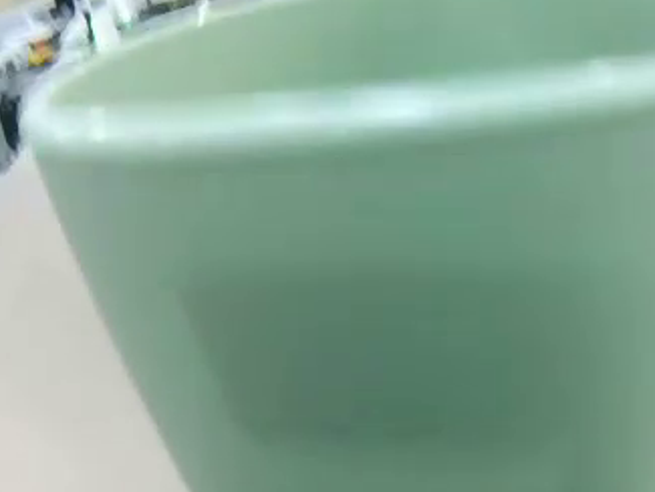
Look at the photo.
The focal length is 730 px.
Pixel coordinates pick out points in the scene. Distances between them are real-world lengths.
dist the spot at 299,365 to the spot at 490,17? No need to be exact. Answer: 68 mm
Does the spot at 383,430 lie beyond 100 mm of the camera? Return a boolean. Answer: false
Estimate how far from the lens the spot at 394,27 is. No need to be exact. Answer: 110 mm
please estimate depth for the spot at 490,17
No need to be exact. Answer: 106 mm
